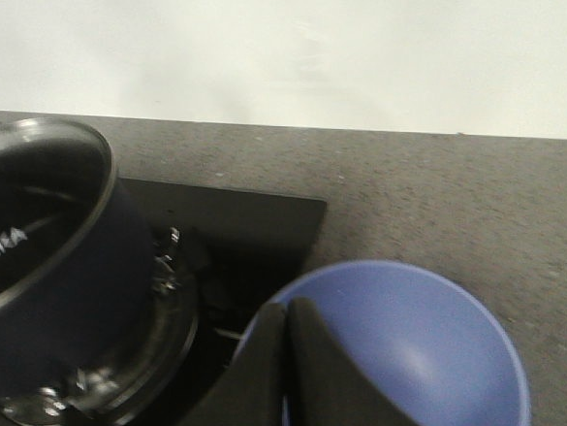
For my depth test, please say which of the spot at pixel (347, 349) and the pot at (82, 295) is the farther object.
The spot at pixel (347, 349)

What's the distance to the spot at pixel (313, 372) from the camera position? Roughly is fine.
Approximately 8 centimetres

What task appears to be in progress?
Possibly handling the blue bowl beside the stove

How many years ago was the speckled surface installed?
The age of the speckled surface cannot be determined from the photograph.

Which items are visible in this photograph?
The photograph shows a dark pot on a stove burner, a blue bowl, a speckled countertop, a pale wall and a dark gripper.

